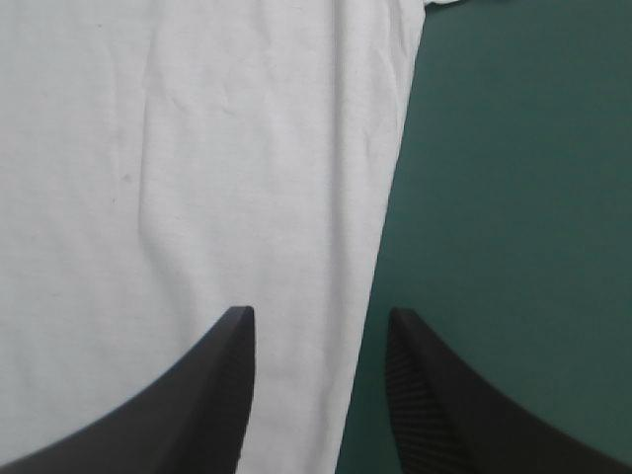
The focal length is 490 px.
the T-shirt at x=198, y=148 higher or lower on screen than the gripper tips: higher
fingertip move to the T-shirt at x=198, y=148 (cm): left: 7, up: 1, forward: 17
